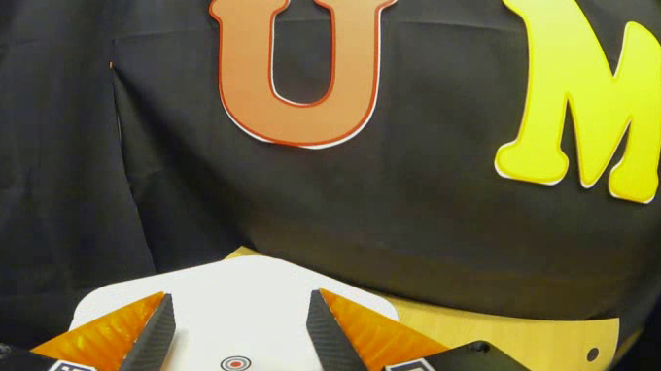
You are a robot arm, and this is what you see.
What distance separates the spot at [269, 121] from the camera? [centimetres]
Looks like 46.8 centimetres.
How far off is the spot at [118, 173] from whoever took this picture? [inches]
It's roughly 23.5 inches from the lens.
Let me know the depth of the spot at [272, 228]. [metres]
I'd say 0.572 metres.
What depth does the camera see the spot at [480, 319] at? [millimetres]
Its depth is about 521 millimetres.
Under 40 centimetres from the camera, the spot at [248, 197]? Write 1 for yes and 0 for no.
0
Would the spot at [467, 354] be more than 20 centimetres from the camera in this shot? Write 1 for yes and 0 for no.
0
